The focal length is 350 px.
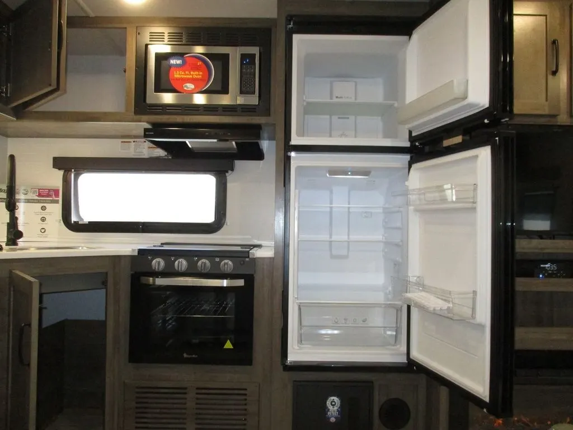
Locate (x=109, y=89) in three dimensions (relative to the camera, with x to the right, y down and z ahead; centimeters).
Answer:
(-127, -90, 254)

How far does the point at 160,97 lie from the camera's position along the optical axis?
1984 mm

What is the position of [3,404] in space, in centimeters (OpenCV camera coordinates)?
(-130, 87, 162)

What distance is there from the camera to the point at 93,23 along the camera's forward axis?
2.03 m

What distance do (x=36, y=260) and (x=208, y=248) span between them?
0.85 m

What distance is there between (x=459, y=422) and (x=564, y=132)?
4.73ft

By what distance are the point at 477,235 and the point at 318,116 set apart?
4.43 feet

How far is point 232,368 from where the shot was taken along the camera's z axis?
1.91 meters

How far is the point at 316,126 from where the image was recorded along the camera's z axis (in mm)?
2336

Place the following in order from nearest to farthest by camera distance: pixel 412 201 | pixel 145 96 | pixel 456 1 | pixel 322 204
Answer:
pixel 456 1 < pixel 412 201 < pixel 145 96 < pixel 322 204

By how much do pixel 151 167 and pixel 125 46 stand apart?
32.2 inches

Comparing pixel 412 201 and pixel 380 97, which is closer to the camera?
pixel 412 201

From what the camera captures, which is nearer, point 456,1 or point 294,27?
point 456,1

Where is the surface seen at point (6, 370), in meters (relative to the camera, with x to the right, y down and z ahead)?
(-1.29, 0.72, 1.63)

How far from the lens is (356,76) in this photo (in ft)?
7.57

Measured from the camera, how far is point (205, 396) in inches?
74.7

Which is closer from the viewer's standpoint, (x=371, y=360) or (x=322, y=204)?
(x=371, y=360)

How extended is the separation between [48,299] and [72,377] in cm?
53

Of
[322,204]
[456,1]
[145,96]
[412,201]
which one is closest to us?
[456,1]

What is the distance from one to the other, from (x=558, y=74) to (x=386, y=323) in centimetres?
159

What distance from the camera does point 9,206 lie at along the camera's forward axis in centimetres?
232

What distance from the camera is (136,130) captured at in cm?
229

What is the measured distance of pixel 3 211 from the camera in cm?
253
